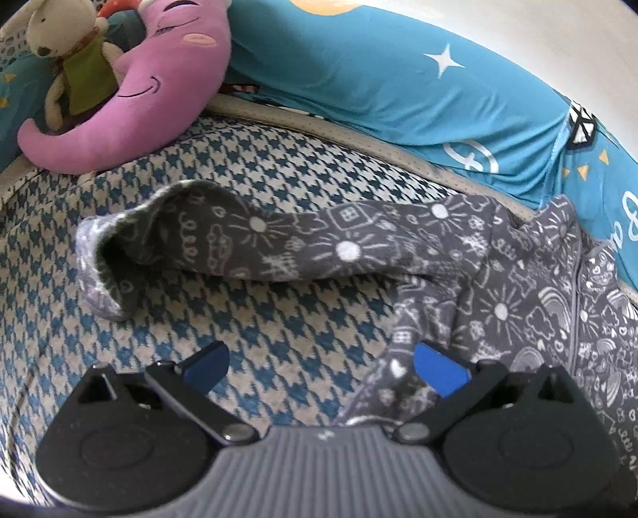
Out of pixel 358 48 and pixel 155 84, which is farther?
pixel 358 48

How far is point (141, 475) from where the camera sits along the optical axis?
0.041m

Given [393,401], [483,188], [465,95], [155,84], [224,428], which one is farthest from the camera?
[483,188]

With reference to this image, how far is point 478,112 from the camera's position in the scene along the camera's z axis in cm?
28.4

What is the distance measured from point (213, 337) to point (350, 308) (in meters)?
0.104

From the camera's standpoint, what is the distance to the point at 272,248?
216mm

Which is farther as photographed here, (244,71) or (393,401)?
(244,71)

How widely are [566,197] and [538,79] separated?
15.9cm

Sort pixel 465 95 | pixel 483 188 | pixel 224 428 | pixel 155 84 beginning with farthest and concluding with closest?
1. pixel 483 188
2. pixel 465 95
3. pixel 155 84
4. pixel 224 428

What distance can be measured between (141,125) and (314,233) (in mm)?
209

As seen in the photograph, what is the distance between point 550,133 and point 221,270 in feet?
1.293

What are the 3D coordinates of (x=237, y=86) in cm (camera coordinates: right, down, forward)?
(-12.5, -27.0, 35.1)

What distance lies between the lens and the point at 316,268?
7.99 inches

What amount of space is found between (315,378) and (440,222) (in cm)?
18.4

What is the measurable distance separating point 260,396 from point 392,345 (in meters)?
0.094

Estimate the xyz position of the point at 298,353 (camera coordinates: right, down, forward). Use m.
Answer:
(-0.019, 0.055, 0.202)

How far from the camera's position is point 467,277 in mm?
225

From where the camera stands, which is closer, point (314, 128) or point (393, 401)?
point (393, 401)

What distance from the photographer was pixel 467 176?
1.081ft

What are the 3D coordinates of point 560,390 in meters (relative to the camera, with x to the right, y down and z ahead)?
(0.075, 0.037, 0.068)

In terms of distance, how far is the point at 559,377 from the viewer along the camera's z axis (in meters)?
0.071

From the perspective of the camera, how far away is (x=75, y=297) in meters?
0.182

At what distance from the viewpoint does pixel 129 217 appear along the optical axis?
141 mm
